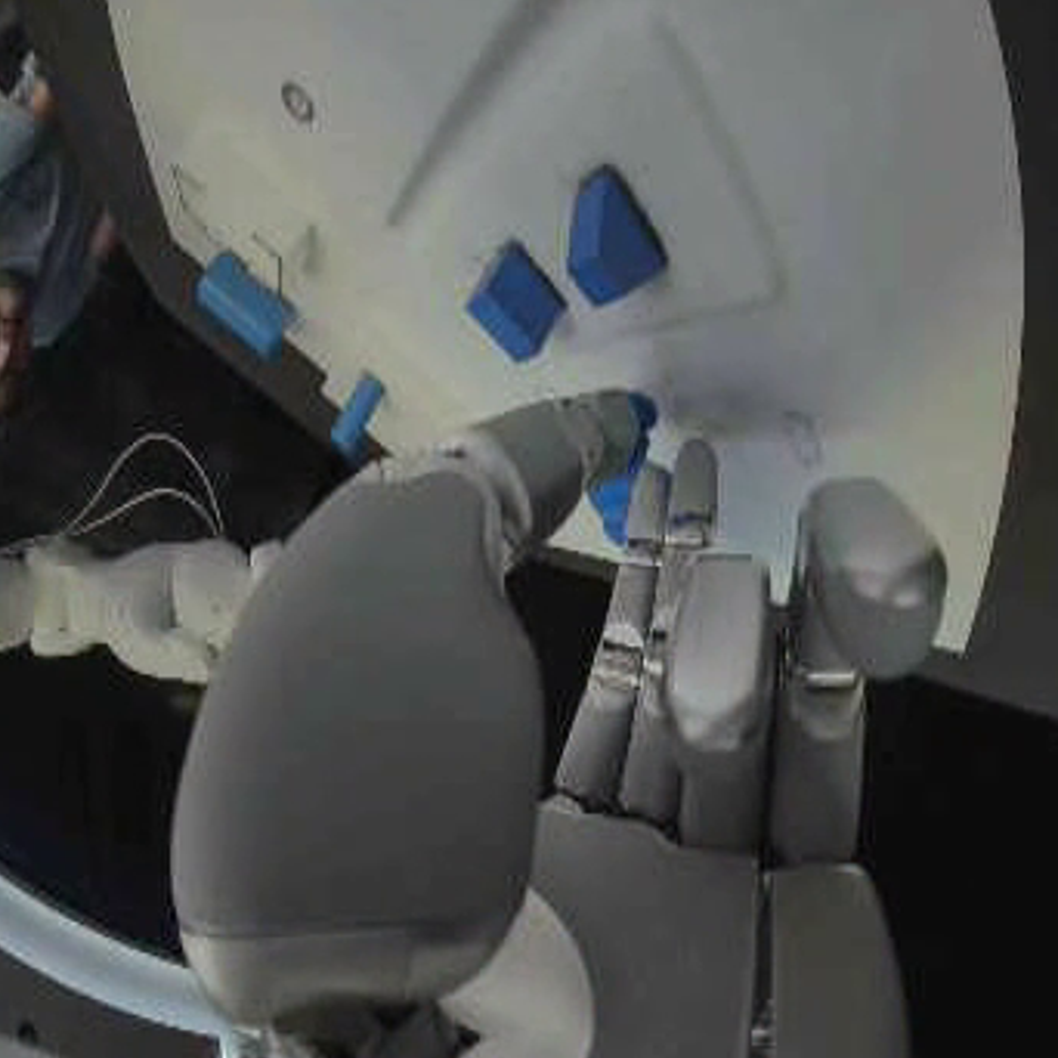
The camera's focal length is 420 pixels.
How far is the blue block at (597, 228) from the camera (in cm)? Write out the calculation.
True span ≈ 2.0 cm
Edge pixels: (578, 196), (633, 286)
Span in the image = √((633 − 578)² + (286 − 196)²) = 105 px
Depth = focal length × true span ÷ span in the image = 420 × 2.0 ÷ 105 = 8.0 cm
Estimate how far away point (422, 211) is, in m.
0.113
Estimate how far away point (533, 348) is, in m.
0.108
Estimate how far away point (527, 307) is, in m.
0.104
